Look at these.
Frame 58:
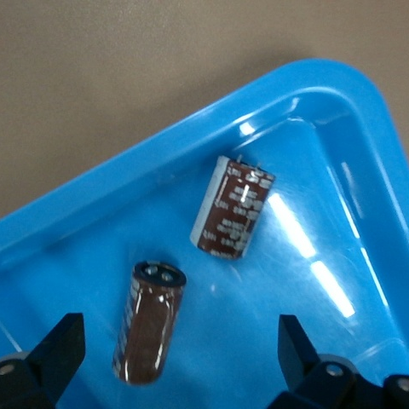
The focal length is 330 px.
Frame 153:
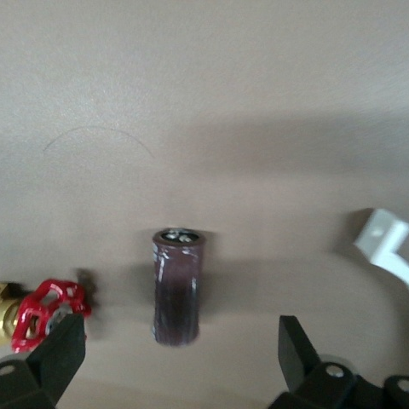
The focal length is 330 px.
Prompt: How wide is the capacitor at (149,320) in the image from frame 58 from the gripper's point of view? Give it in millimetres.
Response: Best guess: 27 millimetres.

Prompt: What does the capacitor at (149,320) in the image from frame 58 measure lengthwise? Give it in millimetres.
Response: Roughly 65 millimetres at its longest.

